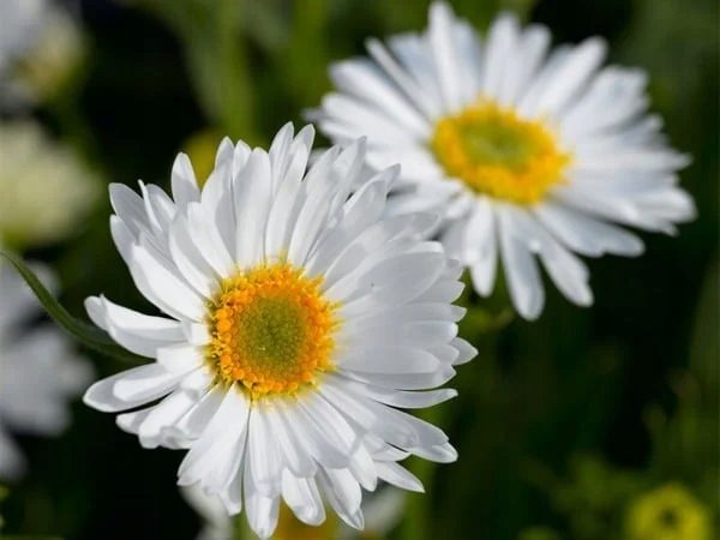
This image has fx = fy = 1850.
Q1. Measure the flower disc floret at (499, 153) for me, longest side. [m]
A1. 0.012 m

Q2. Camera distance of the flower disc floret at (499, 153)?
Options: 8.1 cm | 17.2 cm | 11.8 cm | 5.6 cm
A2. 17.2 cm

